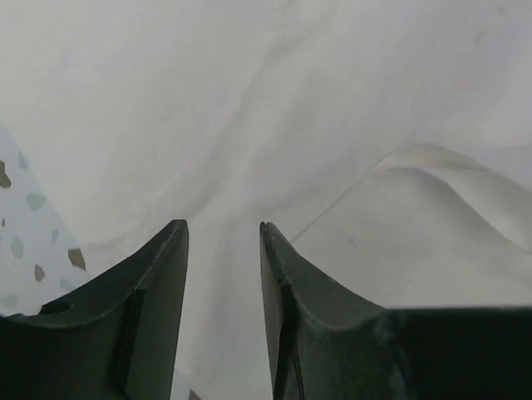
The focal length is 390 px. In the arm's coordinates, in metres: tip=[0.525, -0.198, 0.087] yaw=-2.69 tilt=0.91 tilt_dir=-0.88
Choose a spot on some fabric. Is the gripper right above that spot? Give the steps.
Fabric: at (216, 76)
Spot straight below the gripper: (264, 212)
Gap right in the image ≈ -0.028 m
Gap up in the image ≈ 0.077 m
Image right, in the arm's axes = (cos(yaw), sin(yaw)) = (cos(-2.69), sin(-2.69)) = (-0.900, -0.436)
Image up, in the arm's axes = (-sin(yaw), cos(yaw)) = (0.436, -0.900)
Move = gap right × image right + gap up × image up = -0.028 × (-0.900, -0.436) + 0.077 × (0.436, -0.900) = (0.059, -0.057) m
Goal = tip + move = (0.525, -0.198) + (0.059, -0.057) = (0.584, -0.255) m
Distance to move = √(0.059² + (-0.057)²) = 0.082 m
Lined up (within 0.02 m)? 0.082 ≥ 0.02, so no
